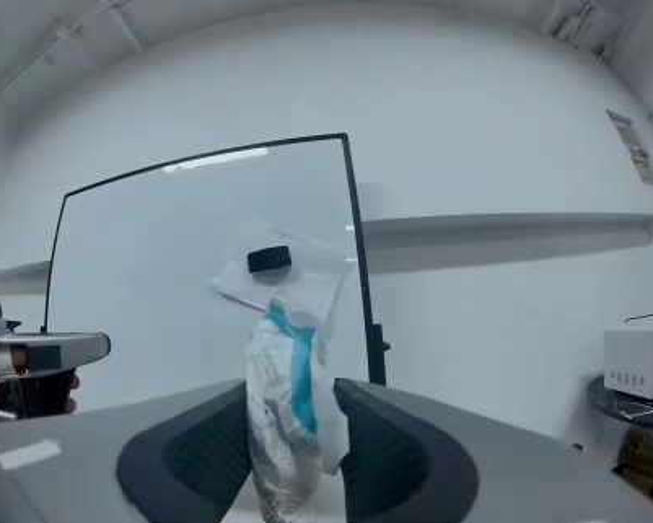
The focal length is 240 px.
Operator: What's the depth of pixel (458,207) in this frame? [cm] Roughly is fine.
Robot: About 84 centimetres from the camera.
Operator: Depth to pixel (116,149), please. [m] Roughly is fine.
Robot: I'd say 1.00 metres.
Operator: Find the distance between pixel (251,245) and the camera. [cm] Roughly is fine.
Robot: 65 centimetres.
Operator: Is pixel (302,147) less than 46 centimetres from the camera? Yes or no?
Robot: no
